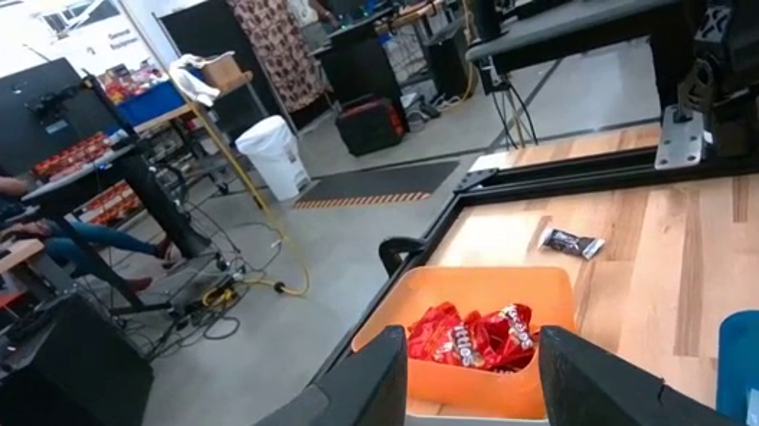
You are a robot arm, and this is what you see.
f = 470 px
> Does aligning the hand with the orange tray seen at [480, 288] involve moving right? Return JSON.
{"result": true}
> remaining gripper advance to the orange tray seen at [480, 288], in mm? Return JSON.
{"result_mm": 344}
